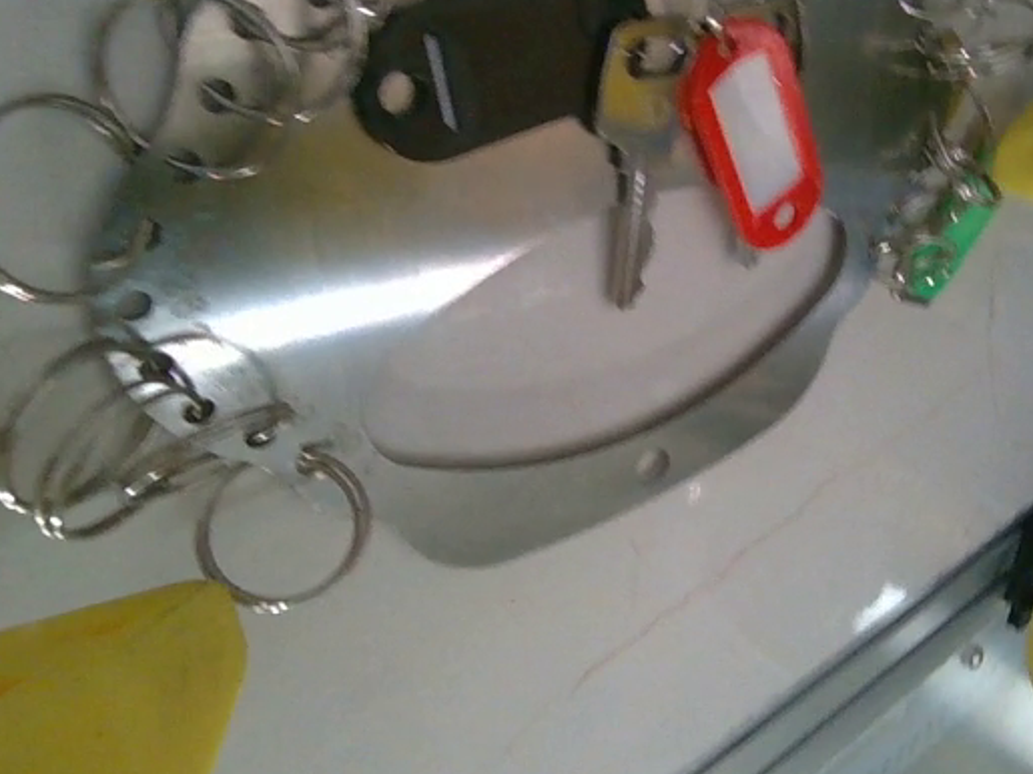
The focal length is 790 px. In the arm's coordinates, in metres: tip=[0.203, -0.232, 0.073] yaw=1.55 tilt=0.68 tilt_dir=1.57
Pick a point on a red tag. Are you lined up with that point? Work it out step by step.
Red tag: at (751, 127)
Where the gripper would land if lowered straight down: (422, 421)
Gap right in the picture ~ 0.067 m
Gap up in the picture ~ 0.042 m
Picture right, in the arm's axes = (cos(yaw), sin(yaw)) = (cos(1.55), sin(1.55)) = (0.021, 1.000)
Picture up, in the arm's axes = (-sin(yaw), cos(yaw)) = (-1.000, 0.021)
Move = gap right * picture right + gap up * picture up = 0.067 * (0.021, 1.000) + 0.042 * (-1.000, 0.021) = (-0.041, 0.068) m
New position = tip + move = (0.203, -0.232) + (-0.041, 0.068) = (0.162, -0.164) m
Distance to move = sqrt((-0.041)**2 + 0.068**2) = 0.079 m
Lined up (within 0.02 m)? 0.079 >= 0.02, so no
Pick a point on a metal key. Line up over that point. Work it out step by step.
Metal key: at (624, 197)
Where the gripper would land if lowered straight down: (422, 421)
Gap right in the picture ~ 0.042 m
Gap up in the picture ~ 0.032 m
Picture right, in the arm's axes = (cos(yaw), sin(yaw)) = (cos(1.55), sin(1.55)) = (0.021, 1.000)
Picture up, in the arm's axes = (-sin(yaw), cos(yaw)) = (-1.000, 0.021)
Move = gap right * picture right + gap up * picture up = 0.042 * (0.021, 1.000) + 0.032 * (-1.000, 0.021) = (-0.031, 0.043) m
New position = tip + move = (0.203, -0.232) + (-0.031, 0.043) = (0.172, -0.189) m
Distance to move = sqrt((-0.031)**2 + 0.043**2) = 0.053 m
Already lined up (within 0.02 m)? 0.053 >= 0.02, so no
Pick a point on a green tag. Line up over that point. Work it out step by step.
Green tag: at (941, 247)
Where the gripper would land if lowered straight down: (422, 421)
Gap right in the picture ~ 0.144 m
Gap up in the picture ~ 0.001 m
Picture right, in the arm's axes = (cos(yaw), sin(yaw)) = (cos(1.55), sin(1.55)) = (0.021, 1.000)
Picture up, in the arm's axes = (-sin(yaw), cos(yaw)) = (-1.000, 0.021)
Move = gap right * picture right + gap up * picture up = 0.144 * (0.021, 1.000) + 0.001 * (-1.000, 0.021) = (0.002, 0.144) m
New position = tip + move = (0.203, -0.232) + (0.002, 0.144) = (0.205, -0.088) m
Distance to move = sqrt(0.002**2 + 0.144**2) = 0.144 m
Already lined up (within 0.02 m)? 0.144 >= 0.02, so no
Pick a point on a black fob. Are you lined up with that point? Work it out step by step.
Black fob: at (490, 47)
Where the gripper would land if lowered straight down: (422, 421)
Gap right in the picture ~ 0.016 m
Gap up in the picture ~ 0.060 m
Picture right, in the arm's axes = (cos(yaw), sin(yaw)) = (cos(1.55), sin(1.55)) = (0.021, 1.000)
Picture up, in the arm's axes = (-sin(yaw), cos(yaw)) = (-1.000, 0.021)
Move = gap right * picture right + gap up * picture up = 0.016 * (0.021, 1.000) + 0.060 * (-1.000, 0.021) = (-0.060, 0.017) m
New position = tip + move = (0.203, -0.232) + (-0.060, 0.017) = (0.143, -0.215) m
Distance to move = sqrt((-0.060)**2 + 0.017**2) = 0.062 m
Lined up (within 0.02 m)? 0.062 >= 0.02, so no
